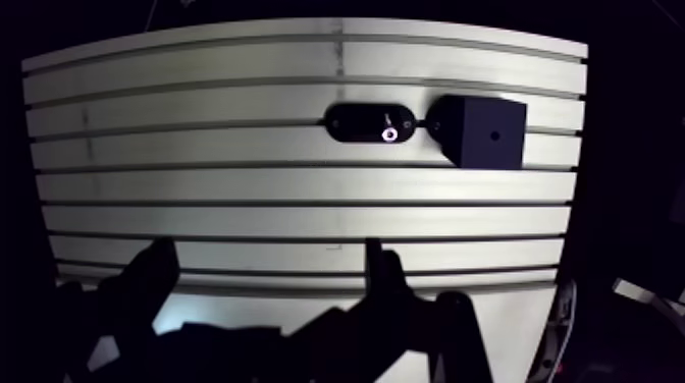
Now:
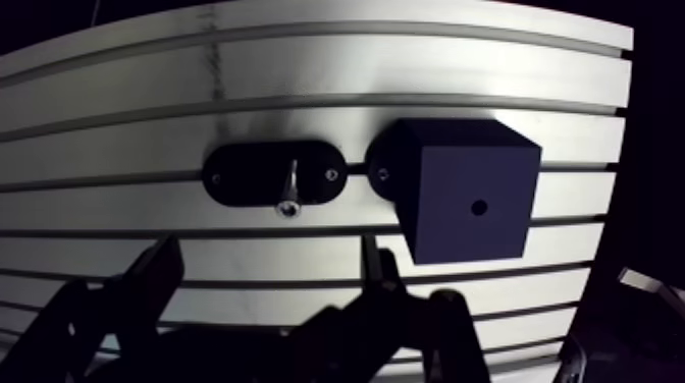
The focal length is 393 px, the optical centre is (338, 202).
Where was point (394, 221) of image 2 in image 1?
[441, 158]
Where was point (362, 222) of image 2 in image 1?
[422, 159]
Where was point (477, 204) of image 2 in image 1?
[494, 133]
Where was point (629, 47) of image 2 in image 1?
[585, 56]
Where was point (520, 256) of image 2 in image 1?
[519, 170]
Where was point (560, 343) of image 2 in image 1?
[554, 271]
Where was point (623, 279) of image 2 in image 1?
[617, 289]
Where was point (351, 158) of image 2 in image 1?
[417, 116]
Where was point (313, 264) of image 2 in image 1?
[389, 187]
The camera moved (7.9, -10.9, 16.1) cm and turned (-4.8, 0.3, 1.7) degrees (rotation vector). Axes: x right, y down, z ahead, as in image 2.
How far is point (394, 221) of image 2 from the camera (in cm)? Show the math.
Same point in image 1: (441, 158)
Lens distortion: small
Without the rotation = (441, 158) rotated by (4.8, -0.3, -1.7) degrees = (438, 121)
Parallax in y = 121 - 221 = -100 px
Pixels from centre = 121 - 202 = -81 px
Depth = (focal length * move down - pixels from centre * move ahead) / parallax = (393 * (-10.9) - (-81) * 16.1) / (-100) = (-4283.7 - (-1304.1)) / (-100) = -2979.6 / (-100) = 29.8 cm
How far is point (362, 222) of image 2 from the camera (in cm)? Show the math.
Same point in image 1: (422, 159)
Lens distortion: small
Without the rotation = (422, 159) rotated by (4.8, -0.3, -1.7) degrees = (419, 123)
Parallax in y = 123 - 222 = -99 px
Pixels from centre = 123 - 202 = -79 px
Depth = (focal length * move down - pixels from centre * move ahead) / parallax = (393 * (-10.9) - (-79) * 16.1) / (-99) = (-4283.7 - (-1271.9)) / (-99) = -3011.8 / (-99) = 30.4 cm
